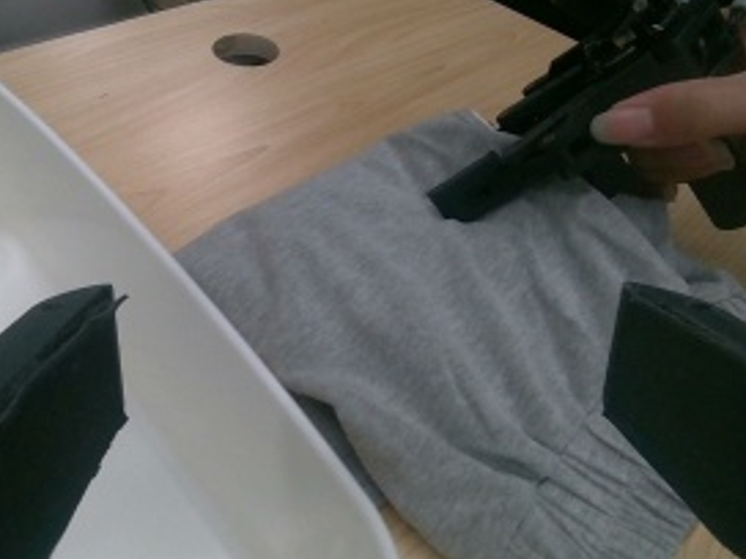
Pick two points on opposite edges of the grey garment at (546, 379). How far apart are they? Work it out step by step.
Real size ≈ 21.7 cm
Edge pixels: (345, 164), (687, 531)
Size in the image = √((687 − 345)² + (531 − 164)²) = 502 px
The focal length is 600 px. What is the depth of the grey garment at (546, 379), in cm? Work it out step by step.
Distance from the camera = focal length × real size ÷ size in the image = 600 × 21.7 ÷ 502 = 25.9 cm
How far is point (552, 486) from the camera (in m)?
0.22
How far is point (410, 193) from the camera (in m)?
0.30
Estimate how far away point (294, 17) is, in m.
0.48
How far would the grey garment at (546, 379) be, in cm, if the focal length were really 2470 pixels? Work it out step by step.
Distance from the camera = focal length × real size ÷ size in the image = 2470 × 21.7 ÷ 502 = 106.8 cm
